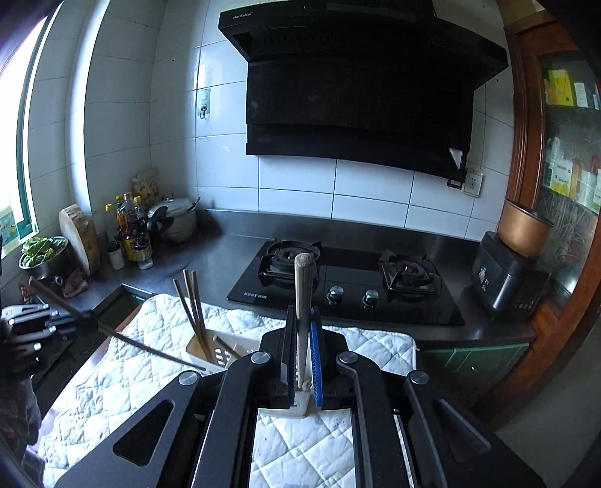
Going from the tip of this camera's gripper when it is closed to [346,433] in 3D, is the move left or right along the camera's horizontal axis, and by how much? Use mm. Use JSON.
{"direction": "right", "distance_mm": 81}

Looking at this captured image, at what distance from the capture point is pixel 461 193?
2.666ft

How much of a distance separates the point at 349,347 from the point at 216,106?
1.062 m

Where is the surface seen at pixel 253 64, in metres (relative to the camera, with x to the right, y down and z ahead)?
(-0.176, -0.735, 0.649)

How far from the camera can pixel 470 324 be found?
56.4cm

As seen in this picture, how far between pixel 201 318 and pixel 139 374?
255 millimetres

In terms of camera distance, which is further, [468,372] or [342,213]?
[342,213]

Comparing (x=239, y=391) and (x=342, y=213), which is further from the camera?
(x=342, y=213)

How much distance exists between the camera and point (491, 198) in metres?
0.777

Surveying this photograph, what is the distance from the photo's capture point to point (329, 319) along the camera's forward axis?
613 mm

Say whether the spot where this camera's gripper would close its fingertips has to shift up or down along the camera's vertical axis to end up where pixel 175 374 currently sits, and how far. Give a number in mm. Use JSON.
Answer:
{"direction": "down", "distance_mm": 213}

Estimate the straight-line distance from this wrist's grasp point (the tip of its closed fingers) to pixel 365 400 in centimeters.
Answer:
7.5

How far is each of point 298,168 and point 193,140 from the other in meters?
0.538

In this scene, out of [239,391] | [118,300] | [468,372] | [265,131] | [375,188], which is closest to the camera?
[239,391]

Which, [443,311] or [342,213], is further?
[342,213]

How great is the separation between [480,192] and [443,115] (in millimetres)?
404

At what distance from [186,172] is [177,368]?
94.1cm

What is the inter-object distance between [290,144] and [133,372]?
0.885 m

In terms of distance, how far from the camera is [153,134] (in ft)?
3.048

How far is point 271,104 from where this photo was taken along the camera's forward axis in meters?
0.726

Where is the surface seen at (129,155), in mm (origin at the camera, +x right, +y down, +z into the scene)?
(-846, -498, 843)

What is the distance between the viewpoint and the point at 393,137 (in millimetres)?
726

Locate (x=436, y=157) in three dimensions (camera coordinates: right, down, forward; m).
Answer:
(0.530, -0.381, 0.721)

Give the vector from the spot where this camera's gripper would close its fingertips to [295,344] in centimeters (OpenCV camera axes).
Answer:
(-0.3, 0.0, -4.0)

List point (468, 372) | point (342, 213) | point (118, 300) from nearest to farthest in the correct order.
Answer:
1. point (468, 372)
2. point (118, 300)
3. point (342, 213)

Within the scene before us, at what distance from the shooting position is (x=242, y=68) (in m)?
0.736

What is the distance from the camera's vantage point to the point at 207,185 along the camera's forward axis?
1019 millimetres
